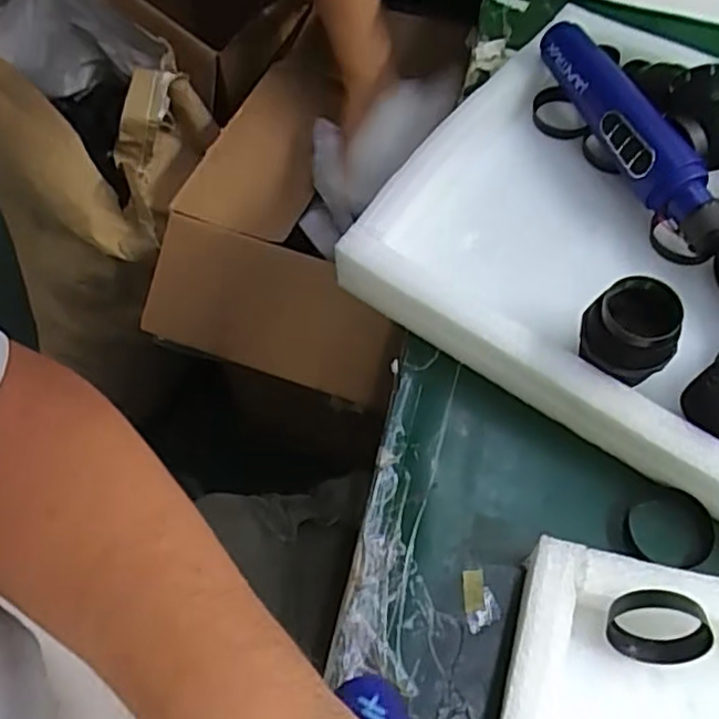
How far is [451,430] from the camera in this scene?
0.404 m

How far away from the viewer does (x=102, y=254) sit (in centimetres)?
82.3

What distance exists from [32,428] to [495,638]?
0.775ft

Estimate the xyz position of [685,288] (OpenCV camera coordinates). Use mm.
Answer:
(212, -46, 446)

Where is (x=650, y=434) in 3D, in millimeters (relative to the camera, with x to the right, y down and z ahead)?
(149, 38, 351)

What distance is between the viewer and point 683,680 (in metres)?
0.314

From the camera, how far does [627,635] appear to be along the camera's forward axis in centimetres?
32.1

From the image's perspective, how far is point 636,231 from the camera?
18.21 inches

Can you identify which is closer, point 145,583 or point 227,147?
point 145,583

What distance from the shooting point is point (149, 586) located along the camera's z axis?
0.224 meters

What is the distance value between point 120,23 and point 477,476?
0.851 meters

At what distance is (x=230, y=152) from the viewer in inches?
31.23

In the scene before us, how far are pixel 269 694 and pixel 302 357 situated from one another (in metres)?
0.532

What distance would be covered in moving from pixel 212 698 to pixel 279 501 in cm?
38.1

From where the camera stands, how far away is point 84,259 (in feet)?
2.804

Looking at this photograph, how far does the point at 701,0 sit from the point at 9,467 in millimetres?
724

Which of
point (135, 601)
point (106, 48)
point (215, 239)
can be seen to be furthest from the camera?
point (106, 48)

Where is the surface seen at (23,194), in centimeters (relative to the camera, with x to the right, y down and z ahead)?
(-42.5, -21.0, 88.8)

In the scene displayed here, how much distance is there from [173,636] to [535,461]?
0.244 metres

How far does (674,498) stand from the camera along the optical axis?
377 millimetres

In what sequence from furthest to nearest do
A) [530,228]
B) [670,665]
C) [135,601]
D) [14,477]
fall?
[530,228]
[670,665]
[14,477]
[135,601]

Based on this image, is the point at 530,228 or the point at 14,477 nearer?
the point at 14,477

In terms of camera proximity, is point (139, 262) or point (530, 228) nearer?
point (530, 228)
